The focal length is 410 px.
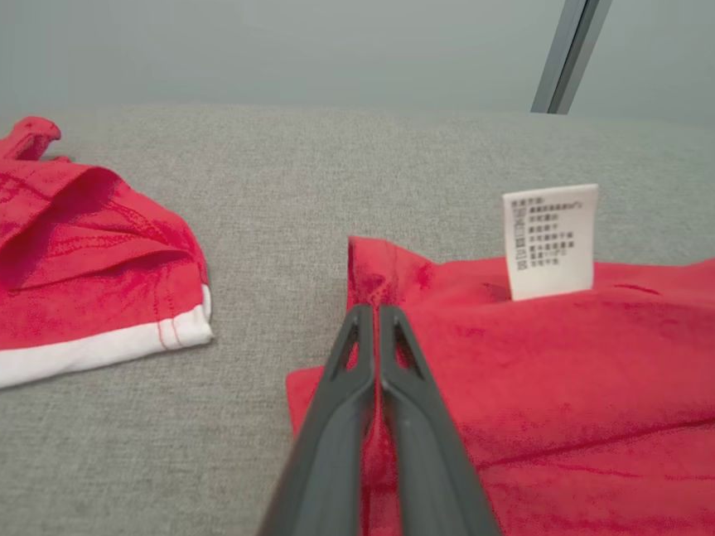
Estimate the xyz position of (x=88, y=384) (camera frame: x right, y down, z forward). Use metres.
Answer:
(-0.093, 0.041, 0.143)

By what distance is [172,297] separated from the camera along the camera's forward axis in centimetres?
16.0

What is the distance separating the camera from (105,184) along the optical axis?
201mm

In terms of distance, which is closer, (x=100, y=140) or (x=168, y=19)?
(x=100, y=140)

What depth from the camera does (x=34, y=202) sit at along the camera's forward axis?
17.1cm

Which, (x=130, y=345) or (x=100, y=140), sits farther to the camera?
(x=100, y=140)

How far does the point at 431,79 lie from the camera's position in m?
0.584

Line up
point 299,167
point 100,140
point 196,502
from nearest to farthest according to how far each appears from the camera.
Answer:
point 196,502 < point 299,167 < point 100,140

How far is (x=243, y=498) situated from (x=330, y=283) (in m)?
0.087

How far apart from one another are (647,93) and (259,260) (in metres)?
0.698

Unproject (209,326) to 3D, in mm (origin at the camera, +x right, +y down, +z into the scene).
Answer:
(-53, 22, 150)

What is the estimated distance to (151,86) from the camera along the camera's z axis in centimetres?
58.7

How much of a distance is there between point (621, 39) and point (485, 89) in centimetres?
20.0

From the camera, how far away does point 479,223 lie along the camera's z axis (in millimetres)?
206

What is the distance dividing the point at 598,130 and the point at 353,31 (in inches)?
14.40

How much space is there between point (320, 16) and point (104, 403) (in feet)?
1.772

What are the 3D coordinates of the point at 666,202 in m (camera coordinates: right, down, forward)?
(0.184, -0.039, 0.226)

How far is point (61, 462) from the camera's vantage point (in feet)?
0.408

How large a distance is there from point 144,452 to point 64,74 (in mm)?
645

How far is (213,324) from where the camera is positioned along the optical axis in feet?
0.526

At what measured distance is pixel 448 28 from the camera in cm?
54.1

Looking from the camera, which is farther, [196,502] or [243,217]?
[243,217]

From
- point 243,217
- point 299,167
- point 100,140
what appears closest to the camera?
point 243,217
